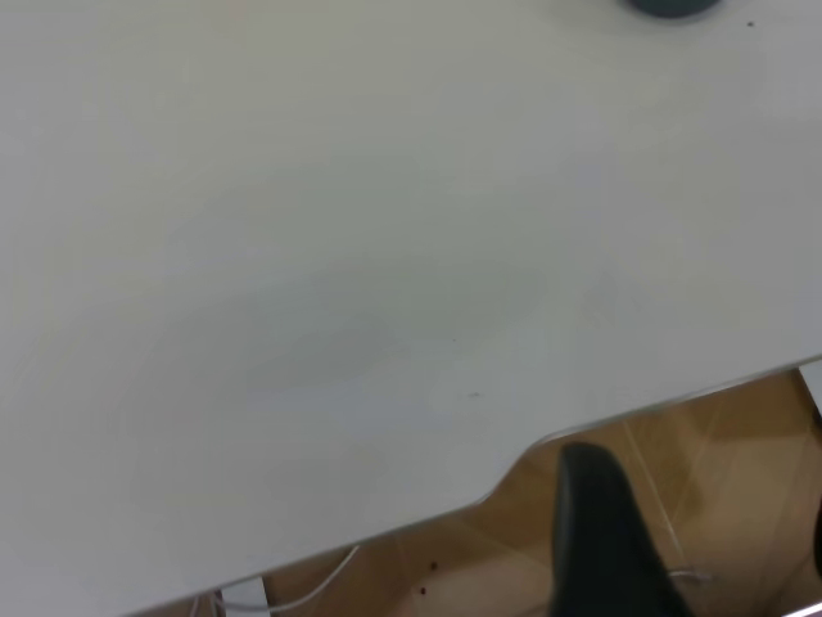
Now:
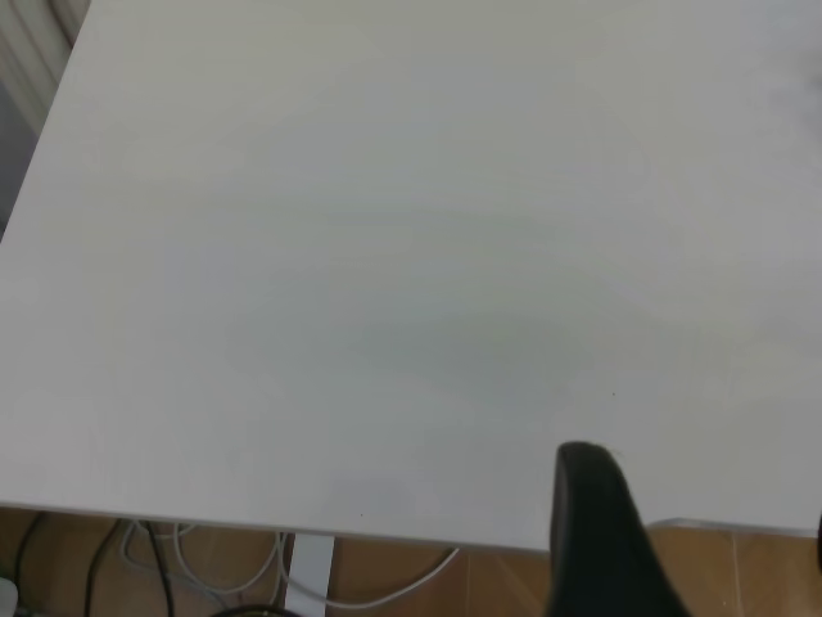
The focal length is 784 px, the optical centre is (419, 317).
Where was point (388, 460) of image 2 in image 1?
[258, 489]
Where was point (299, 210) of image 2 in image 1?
[71, 263]
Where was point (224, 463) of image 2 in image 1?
[85, 560]
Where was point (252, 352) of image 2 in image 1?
[73, 433]
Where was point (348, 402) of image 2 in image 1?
[196, 447]
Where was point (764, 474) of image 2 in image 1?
[610, 365]
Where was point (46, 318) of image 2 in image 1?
out of view
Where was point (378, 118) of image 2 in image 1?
[122, 137]
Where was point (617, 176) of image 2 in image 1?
[387, 123]
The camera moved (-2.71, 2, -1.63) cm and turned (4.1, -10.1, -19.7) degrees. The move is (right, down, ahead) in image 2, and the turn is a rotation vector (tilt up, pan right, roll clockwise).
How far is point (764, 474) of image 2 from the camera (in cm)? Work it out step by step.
Same point in image 1: (610, 365)
Lens distortion: small
Without the rotation = (610, 365) rotated by (-4.1, 10.1, 19.7) degrees = (725, 516)
Shift in y = 516 - 474 = 42 px
Pixels from centre = 516 - 317 = 199 px
Depth = (focal length × move down - pixels from centre × move ahead) / shift = (784 × 2 - 199 × (-1.63)) / 42 = (1568 - (-324.37)) / 42 = 1892.37 / 42 = 45.1 cm
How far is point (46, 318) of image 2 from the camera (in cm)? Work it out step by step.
Same point in image 1: out of view, so can't triangulate
Estimated depth ≈ 49.9 cm
